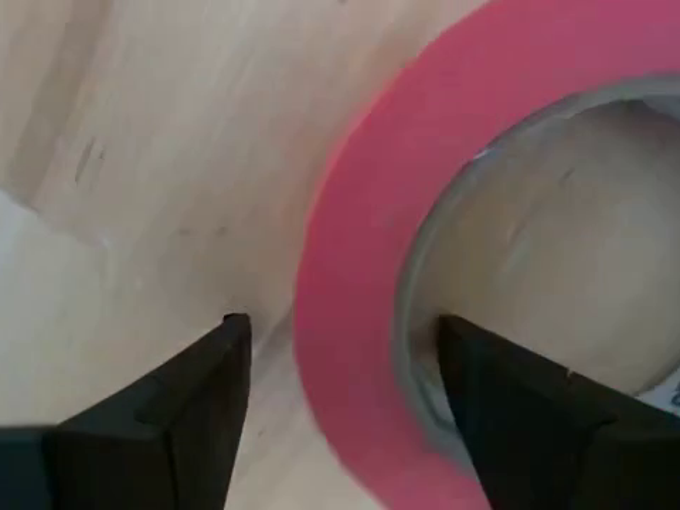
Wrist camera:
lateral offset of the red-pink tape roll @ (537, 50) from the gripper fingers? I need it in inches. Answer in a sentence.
Seen from the wrist camera, the red-pink tape roll @ (537, 50) is offset from the fingertips by 1.1 inches to the right.
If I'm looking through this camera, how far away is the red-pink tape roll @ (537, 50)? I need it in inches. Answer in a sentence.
The red-pink tape roll @ (537, 50) appears at a camera distance of 3.0 inches.
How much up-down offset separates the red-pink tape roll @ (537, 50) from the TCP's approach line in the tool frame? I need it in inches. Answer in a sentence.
In the gripper's frame, the red-pink tape roll @ (537, 50)'s up/down displacement from the approach line is 2.5 inches up.
